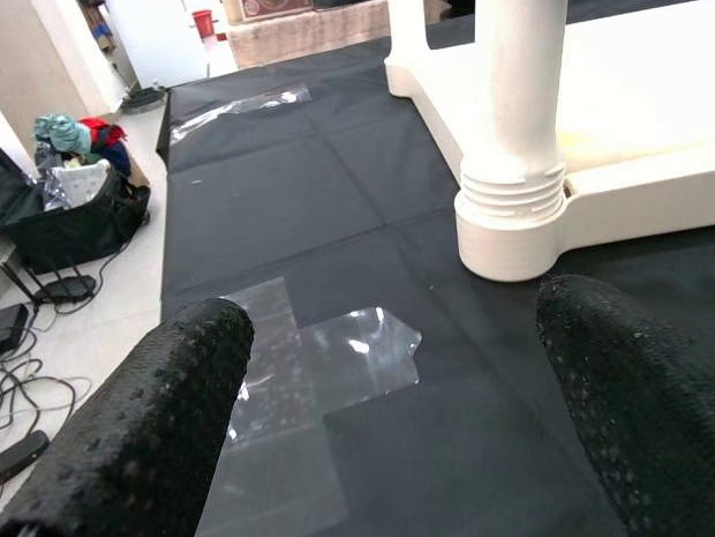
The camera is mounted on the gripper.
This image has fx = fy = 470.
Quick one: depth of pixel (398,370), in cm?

~20.8 cm

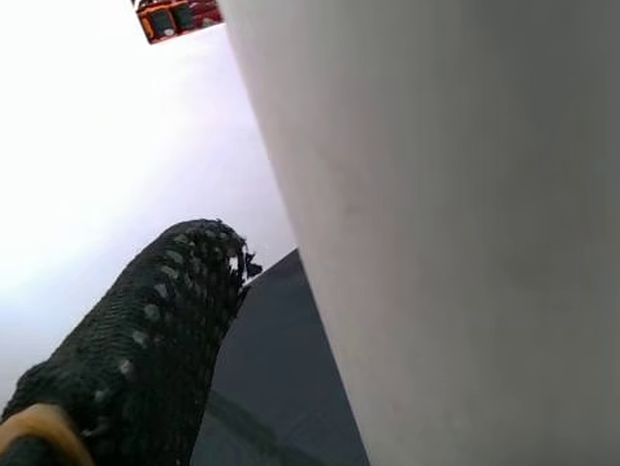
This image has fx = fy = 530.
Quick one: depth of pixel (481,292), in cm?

~4.1 cm

